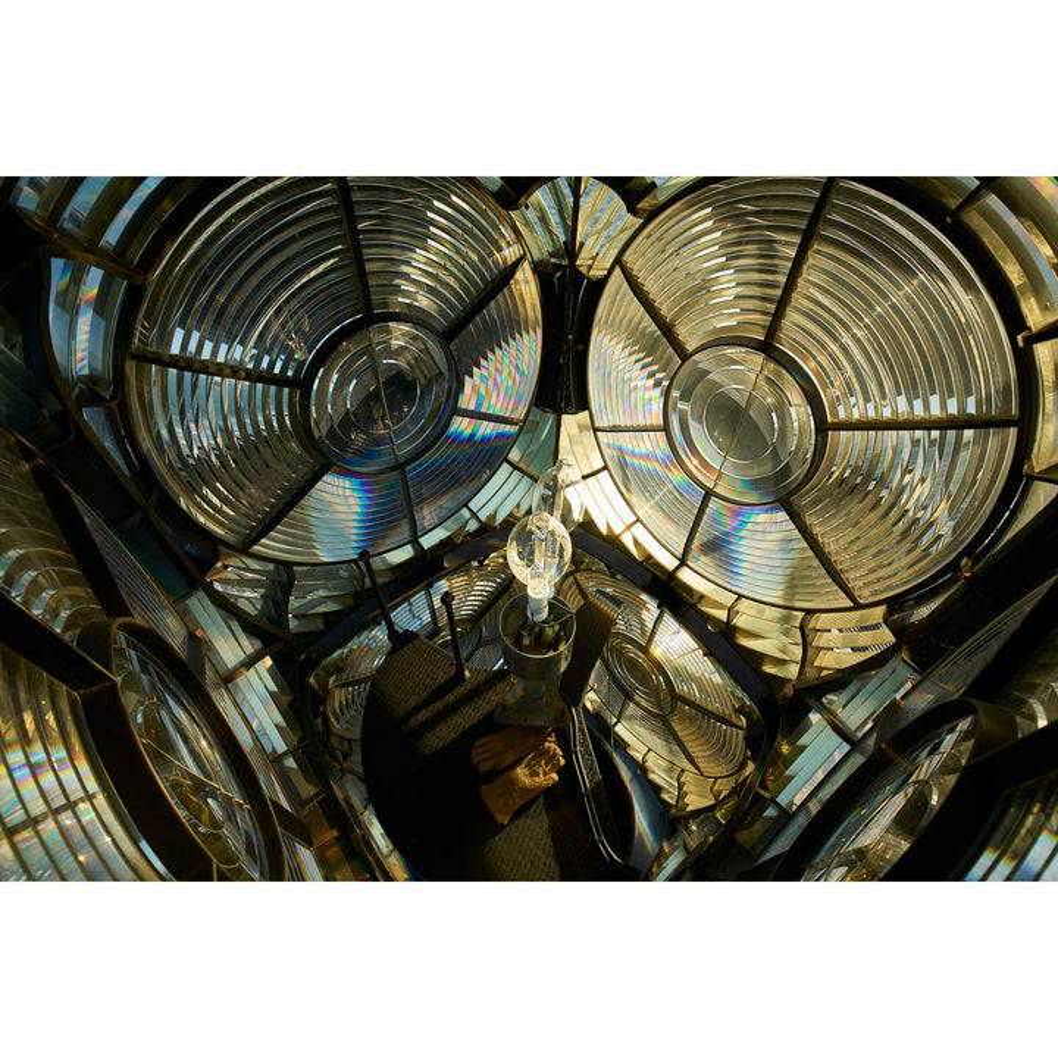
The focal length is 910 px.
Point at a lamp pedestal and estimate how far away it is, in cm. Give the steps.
Pixel: (535, 667)
Edges: (528, 597), (532, 726)
Size in pixels = √((532 − 528)² + (726 − 597)²) = 129 px
Physical size ≈ 28.5 cm
Depth = focal length × physical size ÷ size in pixels = 910 × 28.5 ÷ 129 = 201.0 cm
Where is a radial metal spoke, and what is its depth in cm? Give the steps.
Pixel: (919, 423)
Edges: (816, 426), (1017, 420)
Size in pixels = √((1017 − 816)² + (426 − 420)²) = 201 px
Physical size ≈ 40.6 cm
Depth = focal length × physical size ÷ size in pixels = 910 × 40.6 ÷ 201 = 183.8 cm
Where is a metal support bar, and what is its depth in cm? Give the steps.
Pixel: (213, 369)
Edges: (131, 354), (301, 384)
Size in pixels = √((301 − 131)² + (384 − 354)²) = 173 px
Physical size ≈ 35.9 cm
Depth = focal length × physical size ÷ size in pixels = 910 × 35.9 ÷ 173 = 188.8 cm
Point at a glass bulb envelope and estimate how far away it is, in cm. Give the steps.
Pixel: (538, 557)
Edges: (538, 620), (540, 512)
Size in pixels = √((540 − 538)² + (620 − 512)²) = 108 px
Physical size ≈ 22.8 cm
Depth = focal length × physical size ÷ size in pixels = 910 × 22.8 ÷ 108 = 192.1 cm
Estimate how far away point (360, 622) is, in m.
2.34
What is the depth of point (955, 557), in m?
1.93
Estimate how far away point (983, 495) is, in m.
1.88
